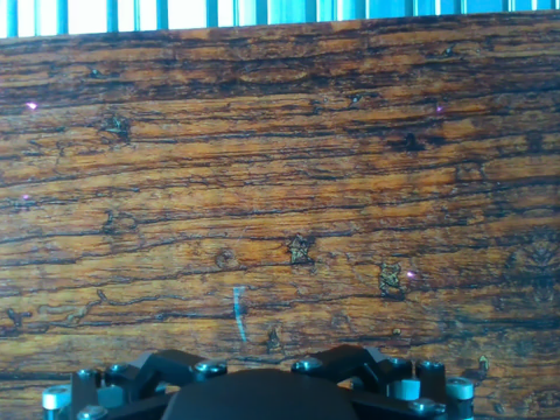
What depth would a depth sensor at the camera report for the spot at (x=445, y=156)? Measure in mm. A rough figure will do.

432 mm

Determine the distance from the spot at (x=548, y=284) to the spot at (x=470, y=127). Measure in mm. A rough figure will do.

142 mm

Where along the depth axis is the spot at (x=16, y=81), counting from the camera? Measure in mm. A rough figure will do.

418 mm

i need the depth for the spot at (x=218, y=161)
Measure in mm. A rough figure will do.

425 mm

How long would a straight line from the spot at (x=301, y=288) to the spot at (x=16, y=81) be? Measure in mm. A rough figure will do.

282 mm

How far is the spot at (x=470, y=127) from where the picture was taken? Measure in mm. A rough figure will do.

433 mm

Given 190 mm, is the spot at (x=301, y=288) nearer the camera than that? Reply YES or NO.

NO

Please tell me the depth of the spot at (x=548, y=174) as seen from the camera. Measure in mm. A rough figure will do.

436 mm

